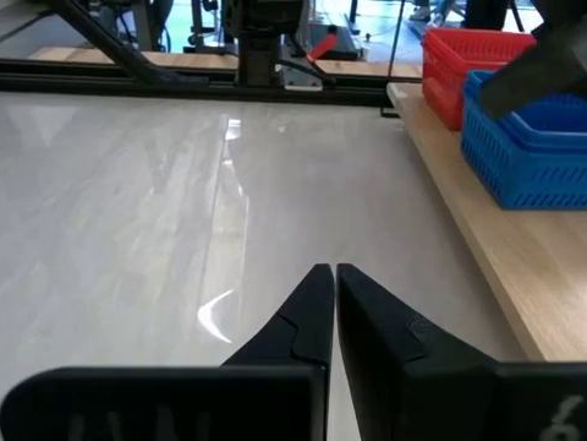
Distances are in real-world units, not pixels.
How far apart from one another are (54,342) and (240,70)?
38.5cm

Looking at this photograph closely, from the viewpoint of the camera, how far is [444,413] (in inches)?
1.79

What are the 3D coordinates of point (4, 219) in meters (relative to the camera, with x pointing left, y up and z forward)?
(0.237, 0.000, 0.329)

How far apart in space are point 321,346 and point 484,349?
235mm

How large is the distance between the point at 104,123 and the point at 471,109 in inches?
15.43

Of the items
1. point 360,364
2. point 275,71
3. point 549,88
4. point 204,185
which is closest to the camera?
point 360,364

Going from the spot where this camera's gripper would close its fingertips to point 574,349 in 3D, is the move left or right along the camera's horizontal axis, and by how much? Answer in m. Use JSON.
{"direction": "right", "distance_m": 0.136}

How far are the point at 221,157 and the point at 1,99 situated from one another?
30.9cm

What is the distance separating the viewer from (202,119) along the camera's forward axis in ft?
1.580

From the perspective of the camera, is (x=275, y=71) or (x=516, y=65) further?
(x=275, y=71)

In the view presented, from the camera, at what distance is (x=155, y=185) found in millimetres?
374

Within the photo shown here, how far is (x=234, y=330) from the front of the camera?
0.258m

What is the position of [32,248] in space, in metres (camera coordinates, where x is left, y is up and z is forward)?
(0.199, -0.021, 0.306)

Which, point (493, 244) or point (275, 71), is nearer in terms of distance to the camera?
point (493, 244)

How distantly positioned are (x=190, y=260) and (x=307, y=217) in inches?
4.20

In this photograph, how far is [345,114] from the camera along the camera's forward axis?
1.674 ft

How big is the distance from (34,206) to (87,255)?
87mm

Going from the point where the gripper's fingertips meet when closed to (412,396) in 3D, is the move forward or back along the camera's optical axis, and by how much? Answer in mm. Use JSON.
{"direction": "back", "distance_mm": 55}

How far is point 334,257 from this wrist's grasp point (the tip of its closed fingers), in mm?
204

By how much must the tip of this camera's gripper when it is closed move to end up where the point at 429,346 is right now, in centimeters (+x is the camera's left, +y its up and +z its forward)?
(-0.8, -0.1, -4.7)

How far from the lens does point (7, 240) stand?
31.0cm

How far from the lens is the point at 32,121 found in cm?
45.8

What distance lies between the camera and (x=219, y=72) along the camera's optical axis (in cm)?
55.0

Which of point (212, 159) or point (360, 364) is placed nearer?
point (360, 364)

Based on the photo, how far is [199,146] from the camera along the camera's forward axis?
433 millimetres

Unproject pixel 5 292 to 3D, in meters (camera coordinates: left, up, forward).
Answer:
(0.196, -0.049, 0.274)

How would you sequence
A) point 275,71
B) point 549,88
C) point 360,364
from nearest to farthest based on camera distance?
point 360,364 < point 549,88 < point 275,71
